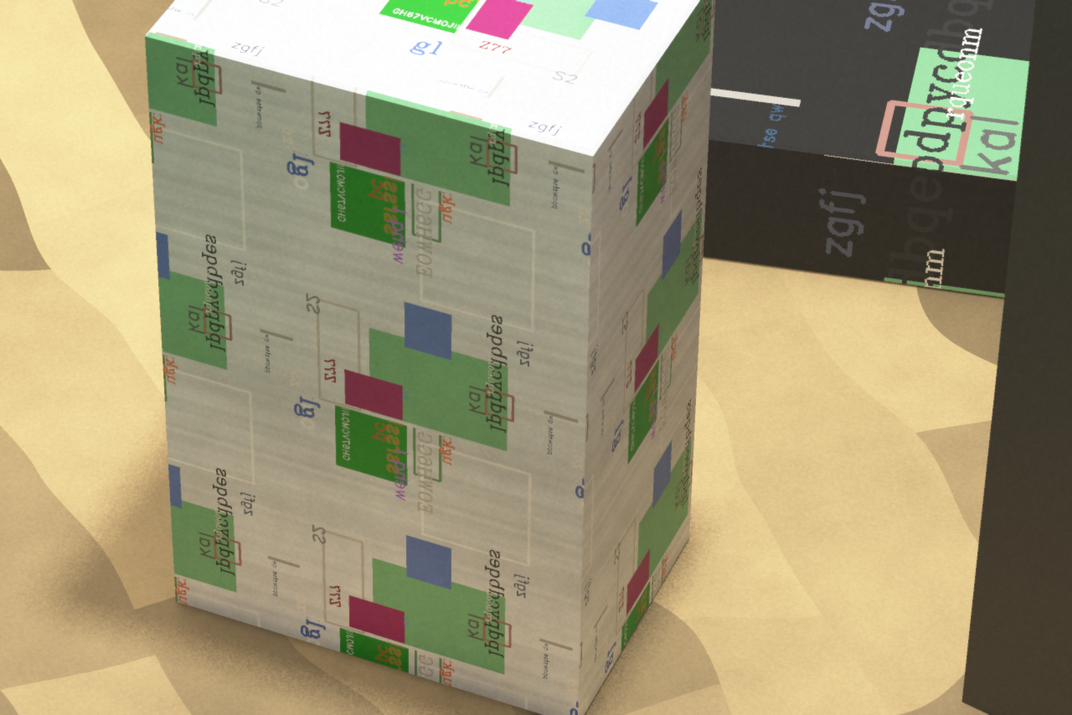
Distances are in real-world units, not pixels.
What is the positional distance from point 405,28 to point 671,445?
12.8cm

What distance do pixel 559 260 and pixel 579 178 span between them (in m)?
0.022

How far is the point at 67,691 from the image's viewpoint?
0.941 metres

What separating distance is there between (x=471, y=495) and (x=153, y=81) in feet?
0.359

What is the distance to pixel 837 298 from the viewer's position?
1.047 meters

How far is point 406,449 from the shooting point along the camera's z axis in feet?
2.968

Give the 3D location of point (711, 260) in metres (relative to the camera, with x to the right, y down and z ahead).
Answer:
(0.042, -0.023, 1.057)

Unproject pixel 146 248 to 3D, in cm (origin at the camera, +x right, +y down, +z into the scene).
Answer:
(-9.3, -2.6, 105.8)

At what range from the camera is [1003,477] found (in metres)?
0.898

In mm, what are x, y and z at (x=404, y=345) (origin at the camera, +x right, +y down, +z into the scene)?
(-27, -2, 887)

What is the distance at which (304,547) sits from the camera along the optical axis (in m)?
0.935

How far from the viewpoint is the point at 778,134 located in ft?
3.396

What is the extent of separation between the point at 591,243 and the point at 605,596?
106mm

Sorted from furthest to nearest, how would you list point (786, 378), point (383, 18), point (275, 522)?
point (786, 378) > point (275, 522) > point (383, 18)

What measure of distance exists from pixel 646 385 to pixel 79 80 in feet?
0.822

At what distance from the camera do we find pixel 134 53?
1118 mm

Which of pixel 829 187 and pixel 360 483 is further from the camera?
pixel 829 187

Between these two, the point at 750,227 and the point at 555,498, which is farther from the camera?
the point at 750,227

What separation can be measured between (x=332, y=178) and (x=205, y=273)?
4.4 cm

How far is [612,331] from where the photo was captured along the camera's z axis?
0.880 m

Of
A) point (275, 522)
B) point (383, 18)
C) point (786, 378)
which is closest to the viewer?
point (383, 18)

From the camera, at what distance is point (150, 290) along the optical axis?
104.6cm
